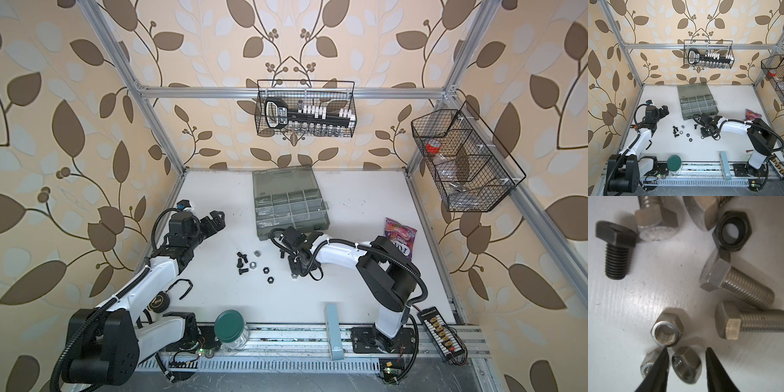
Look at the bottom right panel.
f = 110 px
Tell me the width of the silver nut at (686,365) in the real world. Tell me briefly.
My estimate is 0.024 m.
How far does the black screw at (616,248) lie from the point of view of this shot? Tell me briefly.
Maybe 0.073 m.
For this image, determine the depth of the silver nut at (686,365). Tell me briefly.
Its depth is about 0.091 m.
